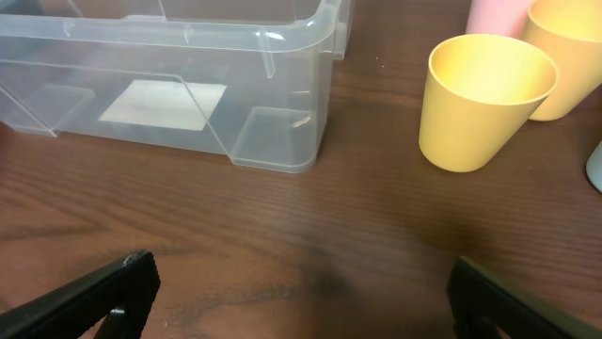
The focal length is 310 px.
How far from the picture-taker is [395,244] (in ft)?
0.703

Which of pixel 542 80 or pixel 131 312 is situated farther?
pixel 542 80

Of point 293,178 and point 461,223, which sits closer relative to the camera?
point 461,223

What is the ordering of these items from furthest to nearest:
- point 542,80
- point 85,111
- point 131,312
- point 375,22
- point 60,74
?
1. point 375,22
2. point 85,111
3. point 60,74
4. point 542,80
5. point 131,312

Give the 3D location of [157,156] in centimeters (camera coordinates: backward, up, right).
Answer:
(-28.1, 1.1, -13.0)

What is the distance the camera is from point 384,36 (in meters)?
0.378

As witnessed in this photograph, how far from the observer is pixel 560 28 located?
253mm

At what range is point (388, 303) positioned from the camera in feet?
0.627

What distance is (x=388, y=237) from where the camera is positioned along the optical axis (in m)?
0.218

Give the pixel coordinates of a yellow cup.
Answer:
(489, 98)

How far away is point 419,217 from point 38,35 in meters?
0.282

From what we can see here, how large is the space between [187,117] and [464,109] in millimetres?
190

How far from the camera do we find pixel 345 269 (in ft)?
0.676

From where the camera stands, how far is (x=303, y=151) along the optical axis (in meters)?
0.236

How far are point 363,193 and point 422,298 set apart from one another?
8.4 cm

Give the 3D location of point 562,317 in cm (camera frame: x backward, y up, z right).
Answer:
(-6.0, -2.9, 5.2)

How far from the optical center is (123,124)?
0.263 meters

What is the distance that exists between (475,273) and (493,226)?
0.164 meters
